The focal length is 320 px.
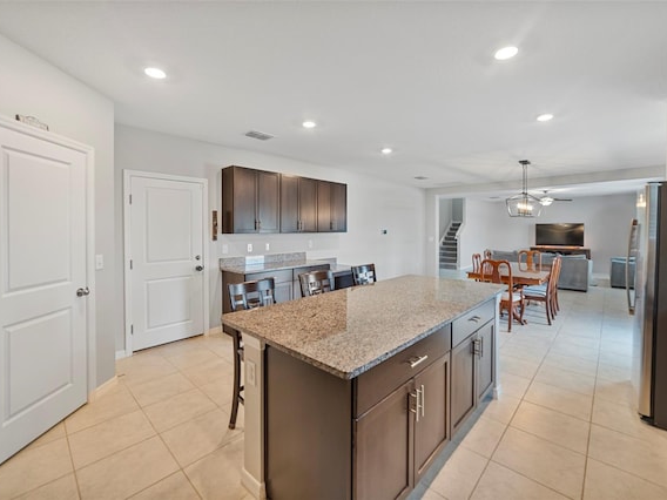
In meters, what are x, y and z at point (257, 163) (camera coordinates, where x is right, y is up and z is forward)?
(-1.08, 1.24, 4.64)

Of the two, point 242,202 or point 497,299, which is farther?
point 242,202

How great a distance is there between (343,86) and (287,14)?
87 cm

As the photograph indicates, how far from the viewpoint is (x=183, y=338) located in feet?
13.2

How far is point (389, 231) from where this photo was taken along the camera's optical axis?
7.20 metres

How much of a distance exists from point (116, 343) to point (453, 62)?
4.12 meters

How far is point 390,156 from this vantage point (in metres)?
4.87

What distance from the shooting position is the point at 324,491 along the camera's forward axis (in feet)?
4.33

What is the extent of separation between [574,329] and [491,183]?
3727 mm

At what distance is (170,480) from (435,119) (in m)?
3.54

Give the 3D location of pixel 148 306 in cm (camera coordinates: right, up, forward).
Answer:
(-212, -65, 373)

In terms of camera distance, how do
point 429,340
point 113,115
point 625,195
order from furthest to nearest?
point 625,195, point 113,115, point 429,340

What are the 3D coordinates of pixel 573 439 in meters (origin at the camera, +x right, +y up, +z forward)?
(1.61, -1.27, 2.12)

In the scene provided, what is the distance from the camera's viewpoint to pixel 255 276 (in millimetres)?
3968

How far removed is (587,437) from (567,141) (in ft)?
10.9

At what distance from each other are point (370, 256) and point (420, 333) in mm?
5168

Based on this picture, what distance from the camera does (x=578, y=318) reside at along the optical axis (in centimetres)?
497

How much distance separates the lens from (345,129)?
359 centimetres

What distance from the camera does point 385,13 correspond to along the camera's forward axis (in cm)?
169

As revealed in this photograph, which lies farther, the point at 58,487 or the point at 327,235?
the point at 327,235

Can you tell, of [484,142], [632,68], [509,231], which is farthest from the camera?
[509,231]

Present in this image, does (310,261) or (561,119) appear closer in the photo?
(561,119)

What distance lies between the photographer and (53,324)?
2304mm
